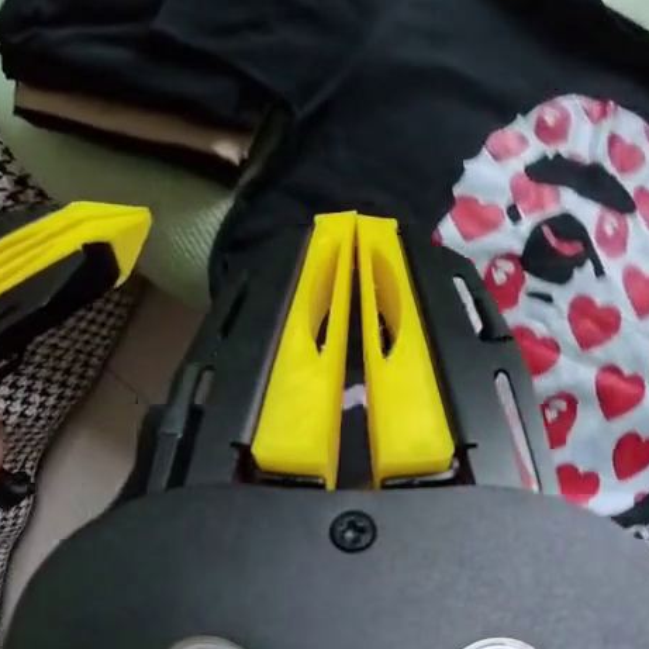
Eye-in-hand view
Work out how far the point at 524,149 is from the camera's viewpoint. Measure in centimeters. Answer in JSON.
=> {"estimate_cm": 29.4}
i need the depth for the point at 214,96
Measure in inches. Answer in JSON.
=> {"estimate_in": 10.9}
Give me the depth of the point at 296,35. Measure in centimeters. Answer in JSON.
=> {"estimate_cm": 27.7}
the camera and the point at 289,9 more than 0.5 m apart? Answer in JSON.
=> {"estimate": false}
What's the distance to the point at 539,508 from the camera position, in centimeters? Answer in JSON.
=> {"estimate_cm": 5.2}
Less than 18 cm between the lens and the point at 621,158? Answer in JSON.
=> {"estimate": false}
